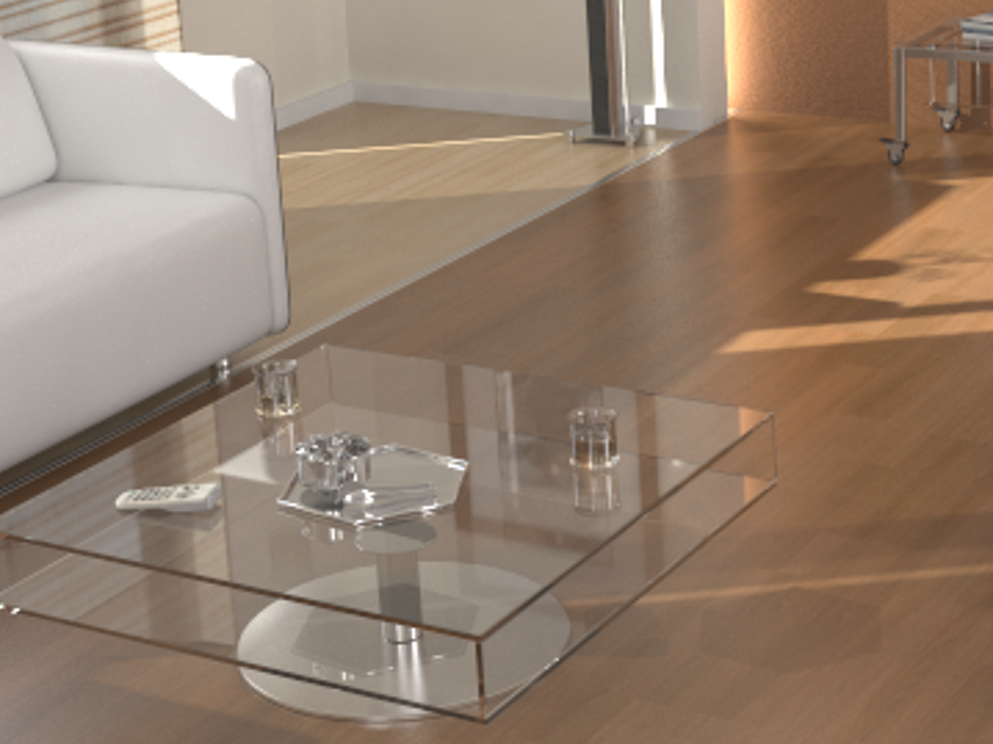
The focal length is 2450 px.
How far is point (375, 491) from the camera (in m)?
3.76
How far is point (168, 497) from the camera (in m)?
3.73
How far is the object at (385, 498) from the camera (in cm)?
370.4
